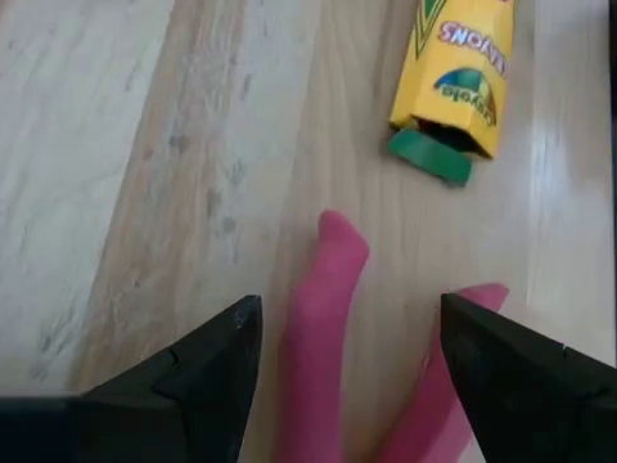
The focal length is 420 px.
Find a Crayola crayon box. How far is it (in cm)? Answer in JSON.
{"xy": [450, 98], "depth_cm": 13.1}
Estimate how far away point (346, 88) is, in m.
0.142
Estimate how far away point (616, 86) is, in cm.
18.3
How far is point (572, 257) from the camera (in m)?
0.160
